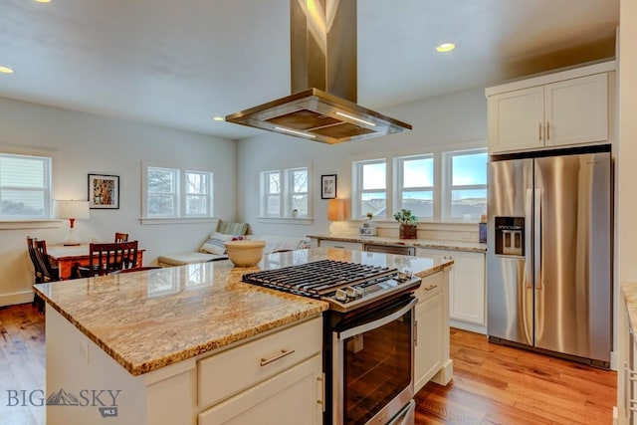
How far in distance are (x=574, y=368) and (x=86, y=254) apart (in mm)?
4880

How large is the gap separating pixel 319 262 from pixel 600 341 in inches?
92.5

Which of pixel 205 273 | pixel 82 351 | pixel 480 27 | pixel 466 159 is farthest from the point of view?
pixel 466 159

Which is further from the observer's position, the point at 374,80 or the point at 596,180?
the point at 374,80

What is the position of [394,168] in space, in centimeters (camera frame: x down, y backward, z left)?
(-59, -471, -103)

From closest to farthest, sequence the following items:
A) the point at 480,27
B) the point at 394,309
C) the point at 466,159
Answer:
the point at 394,309 → the point at 480,27 → the point at 466,159

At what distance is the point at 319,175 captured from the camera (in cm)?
555

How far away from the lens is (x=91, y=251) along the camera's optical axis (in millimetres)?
3418

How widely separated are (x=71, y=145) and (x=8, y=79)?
4.19 ft

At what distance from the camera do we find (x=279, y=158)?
20.3 feet

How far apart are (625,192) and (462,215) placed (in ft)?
7.90

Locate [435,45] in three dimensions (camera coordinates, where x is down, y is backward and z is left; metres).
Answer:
(-1.42, -2.95, -0.99)

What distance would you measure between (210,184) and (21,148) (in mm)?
2794

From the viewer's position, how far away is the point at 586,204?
2771 mm

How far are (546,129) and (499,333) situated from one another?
1886mm

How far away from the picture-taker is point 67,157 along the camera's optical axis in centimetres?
487

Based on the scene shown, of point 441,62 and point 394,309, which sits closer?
point 394,309

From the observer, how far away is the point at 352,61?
2.01 metres

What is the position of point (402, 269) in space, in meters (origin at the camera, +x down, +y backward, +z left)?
(0.35, -2.14, -0.52)

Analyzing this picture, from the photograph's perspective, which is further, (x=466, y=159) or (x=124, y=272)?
(x=466, y=159)

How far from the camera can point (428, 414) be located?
2.17m

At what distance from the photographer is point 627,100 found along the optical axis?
175 centimetres

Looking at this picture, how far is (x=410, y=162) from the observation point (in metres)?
4.64
